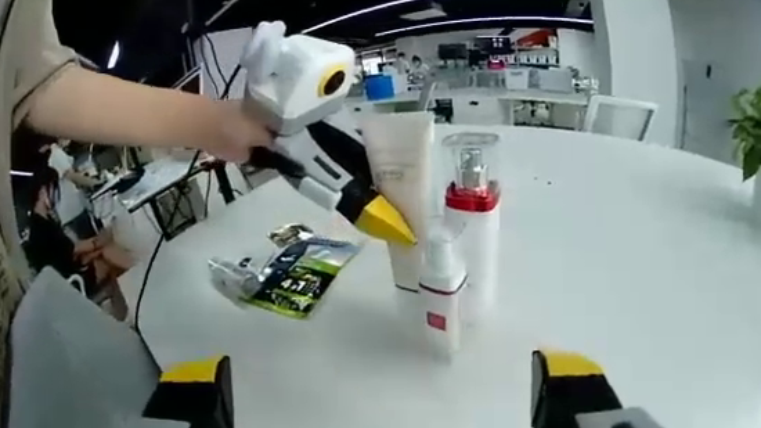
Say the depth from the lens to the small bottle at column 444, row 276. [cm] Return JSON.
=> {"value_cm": 18.1}
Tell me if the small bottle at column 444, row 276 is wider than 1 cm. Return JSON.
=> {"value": true}
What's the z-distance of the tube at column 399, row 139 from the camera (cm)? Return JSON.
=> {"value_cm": 20.7}
